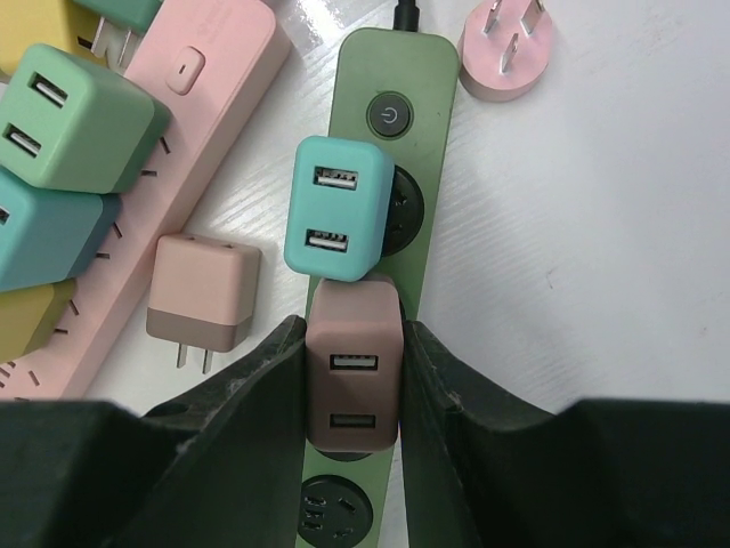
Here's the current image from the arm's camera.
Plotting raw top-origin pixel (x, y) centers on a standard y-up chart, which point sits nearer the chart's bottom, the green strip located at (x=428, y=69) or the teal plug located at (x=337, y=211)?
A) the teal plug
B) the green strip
B
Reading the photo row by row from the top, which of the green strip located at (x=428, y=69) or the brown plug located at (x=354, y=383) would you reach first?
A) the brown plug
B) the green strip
B
